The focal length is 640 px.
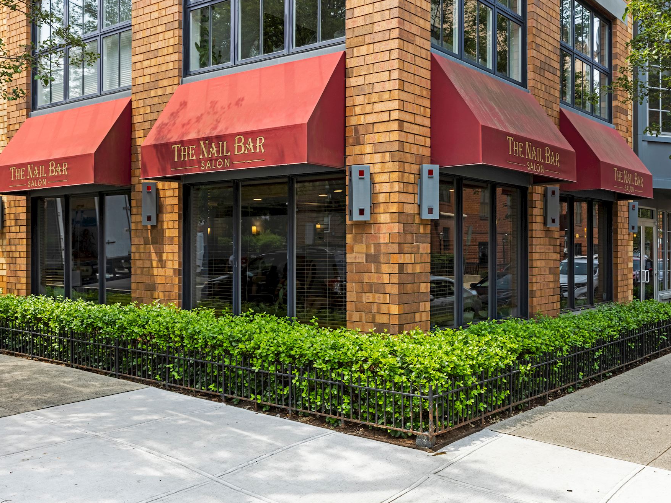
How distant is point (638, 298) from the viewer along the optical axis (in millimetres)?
15489

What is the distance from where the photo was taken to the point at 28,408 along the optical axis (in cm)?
720

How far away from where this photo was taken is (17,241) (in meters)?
12.2

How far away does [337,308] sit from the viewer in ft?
27.4

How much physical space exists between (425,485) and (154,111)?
727 centimetres

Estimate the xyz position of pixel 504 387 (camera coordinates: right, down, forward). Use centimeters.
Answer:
(185, 149, 698)

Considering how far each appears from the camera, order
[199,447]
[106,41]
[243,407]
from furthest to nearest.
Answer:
[106,41]
[243,407]
[199,447]

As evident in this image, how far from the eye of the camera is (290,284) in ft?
28.9

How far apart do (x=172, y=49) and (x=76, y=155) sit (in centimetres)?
217

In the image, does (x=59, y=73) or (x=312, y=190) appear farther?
(x=59, y=73)

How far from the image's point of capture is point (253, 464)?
5467 mm

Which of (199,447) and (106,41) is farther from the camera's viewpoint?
(106,41)

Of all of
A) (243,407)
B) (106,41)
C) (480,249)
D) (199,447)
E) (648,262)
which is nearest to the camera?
(199,447)

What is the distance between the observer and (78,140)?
400 inches

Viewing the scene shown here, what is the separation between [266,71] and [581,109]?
6.57 m

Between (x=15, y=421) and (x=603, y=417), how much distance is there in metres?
6.28

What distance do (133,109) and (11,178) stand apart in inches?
96.8

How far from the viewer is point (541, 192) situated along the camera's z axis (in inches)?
404

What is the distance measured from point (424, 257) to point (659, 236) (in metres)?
11.5

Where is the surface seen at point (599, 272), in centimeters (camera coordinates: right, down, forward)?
(533, 42, 1282)

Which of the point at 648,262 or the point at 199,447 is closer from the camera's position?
the point at 199,447

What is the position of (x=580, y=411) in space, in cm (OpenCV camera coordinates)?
(280, 183, 728)

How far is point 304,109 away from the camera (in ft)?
24.3
